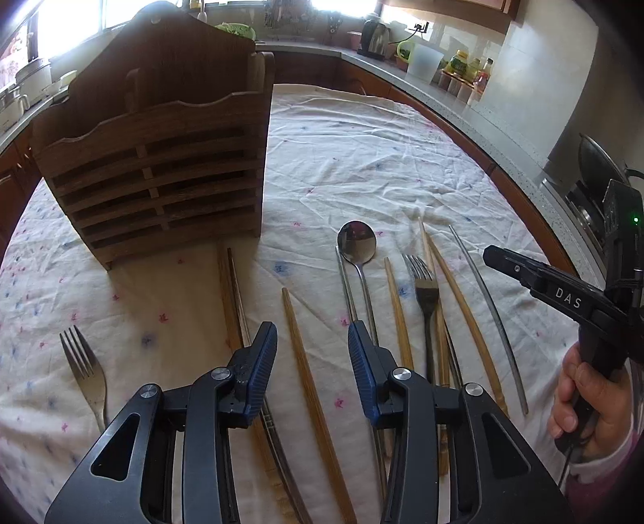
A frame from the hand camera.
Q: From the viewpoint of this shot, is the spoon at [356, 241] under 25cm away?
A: Yes.
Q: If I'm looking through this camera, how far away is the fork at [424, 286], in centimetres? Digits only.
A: 18.1
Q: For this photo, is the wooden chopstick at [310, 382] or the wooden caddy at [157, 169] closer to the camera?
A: wooden caddy
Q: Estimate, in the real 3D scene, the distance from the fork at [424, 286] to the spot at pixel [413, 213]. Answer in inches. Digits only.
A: 4.0
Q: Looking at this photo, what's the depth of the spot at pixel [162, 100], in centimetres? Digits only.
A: 12.0
